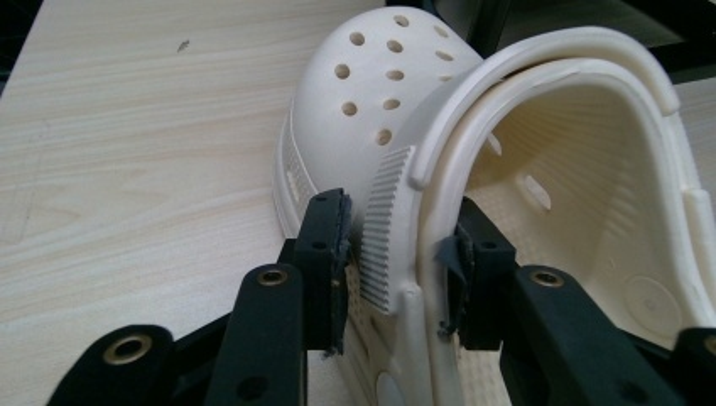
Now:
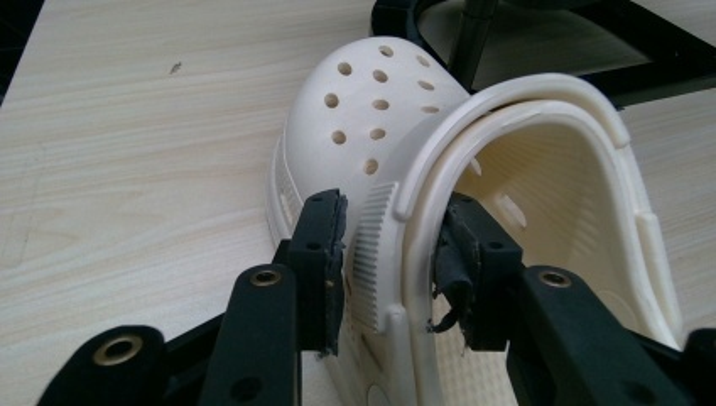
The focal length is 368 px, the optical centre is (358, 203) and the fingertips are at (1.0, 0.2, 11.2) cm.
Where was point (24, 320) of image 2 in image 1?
[23, 297]
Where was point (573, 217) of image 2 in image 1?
[607, 196]
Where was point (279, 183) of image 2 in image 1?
[286, 160]
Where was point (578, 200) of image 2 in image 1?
[614, 176]
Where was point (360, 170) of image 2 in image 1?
[372, 141]
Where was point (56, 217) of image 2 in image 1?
[59, 194]
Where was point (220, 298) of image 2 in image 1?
[222, 280]
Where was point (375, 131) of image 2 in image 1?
[389, 101]
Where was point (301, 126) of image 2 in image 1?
[310, 98]
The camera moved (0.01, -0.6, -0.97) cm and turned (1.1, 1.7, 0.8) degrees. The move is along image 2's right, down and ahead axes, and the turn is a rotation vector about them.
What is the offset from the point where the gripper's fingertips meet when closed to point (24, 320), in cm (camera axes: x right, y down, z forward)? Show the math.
In image 1: (23, 297)
Lens distortion: small
Corrected for the turn = (23, 297) rotated by (-1.1, -1.7, -0.8) degrees = (2, 312)
Disparity in x = 2 - 24 = -22 px
Pixels from centre = 2 - 358 = -356 px
Depth = (focal length × move right - pixels from centre × move ahead) / disparity = (368 × 0.01 - (-356) × (-0.97)) / (-22) = (3.68 - 345.32) / (-22) = -341.64 / (-22) = 15.5 cm
Right of the camera ≈ -14.2 cm
Down from the camera ≈ 5.0 cm
From the fingertips = (right, down, depth) - fingertips = (-14.2, 5.0, 15.5) - (1.0, 0.2, 11.2) = (-15.2, 4.8, 4.3) cm
Between the fingers? no
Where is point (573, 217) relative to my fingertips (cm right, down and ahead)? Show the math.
In image 1: (607, 196)
Lens distortion: small
Corrected for the turn = (607, 196) rotated by (-1.1, -1.7, -0.8) degrees = (591, 200)
Disparity in x = 591 - 573 = 18 px
Pixels from centre = 591 - 358 = 233 px
Depth = (focal length × move right - pixels from centre × move ahead) / disparity = (368 × 0.01 - 233 × (-0.97)) / 18 = (3.68 - (-226.01)) / 18 = 229.69 / 18 = 12.8 cm
Right of the camera = (x - centre x) × depth / focal length = (573 - 358) × 12.8 / 368 = 7.5 cm
Down from the camera = (y - centre y) × depth / focal length = (217 - 203) × 12.8 / 368 = 0.5 cm
From the fingertips = (right, down, depth) - fingertips = (7.5, 0.5, 12.8) - (1.0, 0.2, 11.2) = (6.5, 0.3, 1.6) cm
Between the fingers? no
